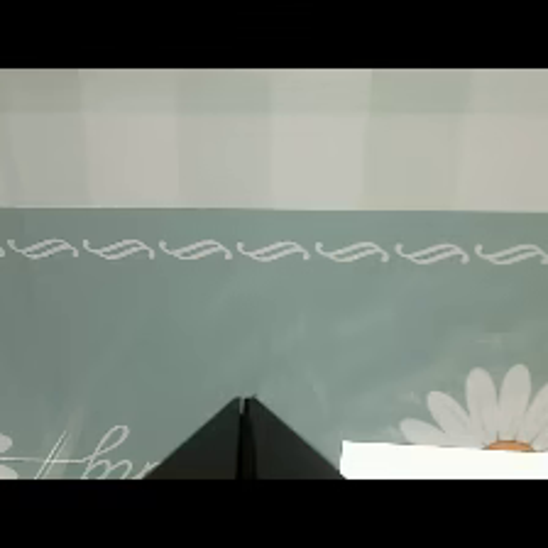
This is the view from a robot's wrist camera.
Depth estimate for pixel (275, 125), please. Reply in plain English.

Pixel (275, 125) appears at a camera distance of 0.246 metres.

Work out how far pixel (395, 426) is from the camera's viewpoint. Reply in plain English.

Pixel (395, 426) is at a depth of 0.291 metres.

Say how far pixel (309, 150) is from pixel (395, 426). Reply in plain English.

In the real scene, pixel (309, 150) and pixel (395, 426) are separated by 0.147 metres, point to point.

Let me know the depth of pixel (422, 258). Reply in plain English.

Looking through the camera, pixel (422, 258) is about 0.263 metres away.

